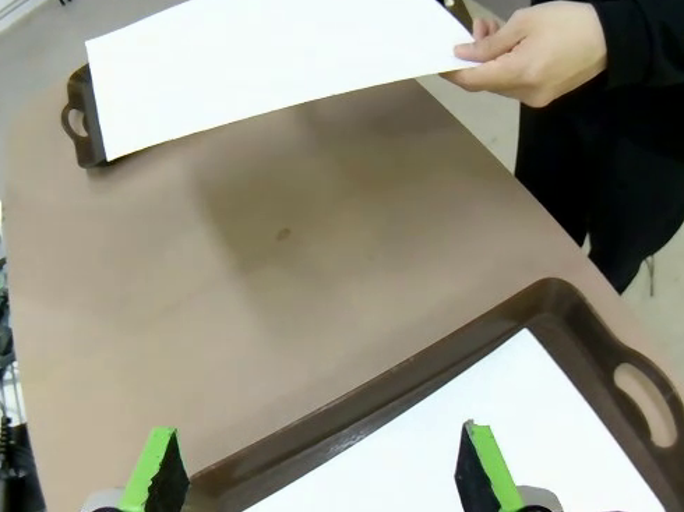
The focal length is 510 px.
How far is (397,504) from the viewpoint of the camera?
0.331 metres

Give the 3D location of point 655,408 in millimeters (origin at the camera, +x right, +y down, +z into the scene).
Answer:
(231, 106, 310)

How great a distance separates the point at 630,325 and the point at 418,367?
0.166 metres

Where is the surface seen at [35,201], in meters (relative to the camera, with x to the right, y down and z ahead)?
(-0.399, -0.077, 0.582)

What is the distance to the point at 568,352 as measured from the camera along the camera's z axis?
355 mm

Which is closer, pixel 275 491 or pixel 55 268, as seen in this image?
pixel 275 491

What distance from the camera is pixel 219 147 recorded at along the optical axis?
54.5 centimetres

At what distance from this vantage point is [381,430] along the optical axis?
0.360 metres

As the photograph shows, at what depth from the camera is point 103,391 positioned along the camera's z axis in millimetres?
426

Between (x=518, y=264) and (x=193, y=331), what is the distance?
0.284m

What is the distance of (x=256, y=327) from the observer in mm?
425

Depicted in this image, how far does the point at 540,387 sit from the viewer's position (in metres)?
0.350

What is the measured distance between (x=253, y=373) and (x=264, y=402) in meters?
0.028

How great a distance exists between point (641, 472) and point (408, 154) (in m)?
0.341

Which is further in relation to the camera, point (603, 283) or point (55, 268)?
point (55, 268)

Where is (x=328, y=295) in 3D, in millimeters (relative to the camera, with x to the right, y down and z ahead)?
(-11, 33, 425)

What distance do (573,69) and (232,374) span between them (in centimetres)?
35.3

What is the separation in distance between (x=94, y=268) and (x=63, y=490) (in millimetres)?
234

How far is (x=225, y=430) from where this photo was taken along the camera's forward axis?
38.9 cm

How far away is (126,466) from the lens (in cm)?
38.6

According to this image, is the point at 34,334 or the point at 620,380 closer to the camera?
the point at 620,380
